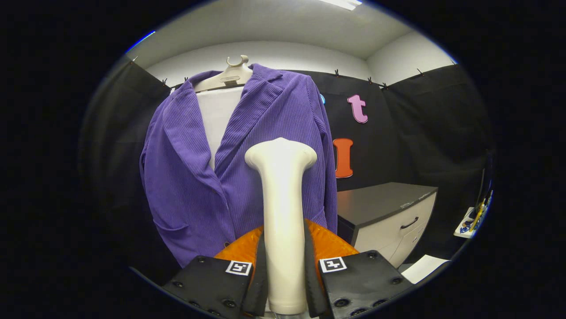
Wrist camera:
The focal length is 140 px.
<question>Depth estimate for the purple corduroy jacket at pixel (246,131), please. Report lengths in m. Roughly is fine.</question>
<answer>0.24 meters</answer>
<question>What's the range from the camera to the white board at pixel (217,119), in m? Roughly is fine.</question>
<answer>0.25 meters</answer>
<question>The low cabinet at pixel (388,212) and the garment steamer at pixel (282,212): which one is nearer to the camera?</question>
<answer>the garment steamer</answer>
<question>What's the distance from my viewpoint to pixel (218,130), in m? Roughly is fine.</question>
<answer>0.25 meters</answer>
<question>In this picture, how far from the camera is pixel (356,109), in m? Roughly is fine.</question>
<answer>0.99 meters</answer>
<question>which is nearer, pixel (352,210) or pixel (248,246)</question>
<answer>pixel (248,246)</answer>
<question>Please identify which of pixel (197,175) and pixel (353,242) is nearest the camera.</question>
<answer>pixel (197,175)</answer>
